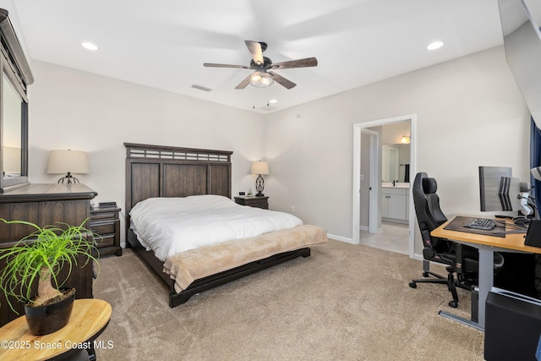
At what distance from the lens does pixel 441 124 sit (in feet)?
10.9

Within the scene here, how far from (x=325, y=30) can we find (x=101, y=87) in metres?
3.47

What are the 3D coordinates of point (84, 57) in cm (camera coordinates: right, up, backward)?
(-246, 163, -323)

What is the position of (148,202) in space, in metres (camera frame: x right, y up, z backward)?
(-1.92, -0.35, -3.84)

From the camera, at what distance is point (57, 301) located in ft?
3.40

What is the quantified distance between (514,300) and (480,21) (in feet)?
8.38

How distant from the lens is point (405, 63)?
10.9ft

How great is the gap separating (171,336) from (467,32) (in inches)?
159

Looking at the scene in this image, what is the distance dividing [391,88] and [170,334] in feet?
13.7

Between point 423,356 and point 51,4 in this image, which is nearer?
point 423,356

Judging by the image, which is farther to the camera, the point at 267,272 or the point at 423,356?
the point at 267,272

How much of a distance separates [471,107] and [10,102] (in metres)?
4.77

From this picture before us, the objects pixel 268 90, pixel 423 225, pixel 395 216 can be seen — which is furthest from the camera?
pixel 395 216

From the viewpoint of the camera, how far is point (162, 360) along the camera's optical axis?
1606mm

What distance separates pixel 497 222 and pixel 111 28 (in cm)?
449

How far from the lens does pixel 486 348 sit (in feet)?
5.24

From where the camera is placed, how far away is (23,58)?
2189 mm

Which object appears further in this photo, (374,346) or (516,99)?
(516,99)

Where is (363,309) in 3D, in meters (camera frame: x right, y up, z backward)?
(0.84, -1.18, -2.22)

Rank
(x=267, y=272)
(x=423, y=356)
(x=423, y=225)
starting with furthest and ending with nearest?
(x=267, y=272), (x=423, y=225), (x=423, y=356)

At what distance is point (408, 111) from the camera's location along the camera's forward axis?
11.8ft

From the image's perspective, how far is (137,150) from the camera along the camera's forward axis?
4.19 m

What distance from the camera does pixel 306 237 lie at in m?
3.24
